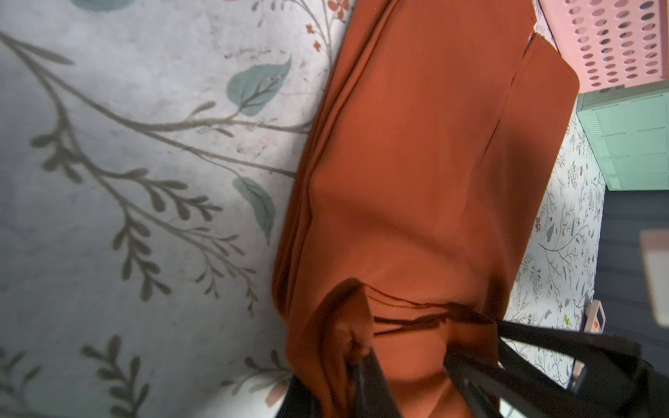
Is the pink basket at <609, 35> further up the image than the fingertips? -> Yes.
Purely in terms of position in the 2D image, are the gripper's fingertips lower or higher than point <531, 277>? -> The gripper's fingertips are lower in the 2D image.
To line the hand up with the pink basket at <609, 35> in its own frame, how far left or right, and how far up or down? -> It's 30.3 cm right and 13.1 cm up in the gripper's frame.
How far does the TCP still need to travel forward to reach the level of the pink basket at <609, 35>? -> Estimated 24.7 cm.
